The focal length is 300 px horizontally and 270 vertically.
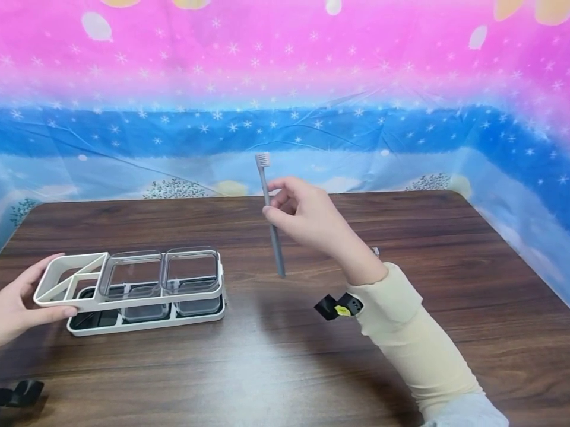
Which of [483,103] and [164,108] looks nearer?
[164,108]

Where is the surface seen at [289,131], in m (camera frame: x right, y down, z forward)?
(0.008, -0.186, 0.608)

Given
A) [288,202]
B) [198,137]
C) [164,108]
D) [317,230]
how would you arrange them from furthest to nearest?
[198,137]
[164,108]
[288,202]
[317,230]

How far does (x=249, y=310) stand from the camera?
1.568 ft

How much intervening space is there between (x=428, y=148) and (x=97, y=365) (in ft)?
2.487

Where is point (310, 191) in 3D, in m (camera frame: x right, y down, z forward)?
(0.028, -0.028, 0.335)

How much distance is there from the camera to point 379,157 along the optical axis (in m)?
0.687

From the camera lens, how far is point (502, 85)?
64.7 cm

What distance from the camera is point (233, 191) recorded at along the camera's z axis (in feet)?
2.208

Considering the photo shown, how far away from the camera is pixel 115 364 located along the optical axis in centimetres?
39.2

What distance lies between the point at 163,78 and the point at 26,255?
17.05 inches

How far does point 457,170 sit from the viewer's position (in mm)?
778

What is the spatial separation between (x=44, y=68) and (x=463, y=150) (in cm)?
87.0

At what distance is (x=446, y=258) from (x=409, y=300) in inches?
13.44

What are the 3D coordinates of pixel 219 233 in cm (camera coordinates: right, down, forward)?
(-13.2, 4.5, 59.3)

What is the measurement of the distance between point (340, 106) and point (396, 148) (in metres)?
0.171

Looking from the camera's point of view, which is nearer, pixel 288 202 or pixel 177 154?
pixel 288 202

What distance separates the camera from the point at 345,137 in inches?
25.49

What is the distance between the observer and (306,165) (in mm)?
673

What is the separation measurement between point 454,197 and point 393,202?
183 millimetres

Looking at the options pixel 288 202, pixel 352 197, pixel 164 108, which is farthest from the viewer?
pixel 352 197

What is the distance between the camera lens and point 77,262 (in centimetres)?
39.1

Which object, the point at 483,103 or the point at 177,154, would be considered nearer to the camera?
the point at 177,154
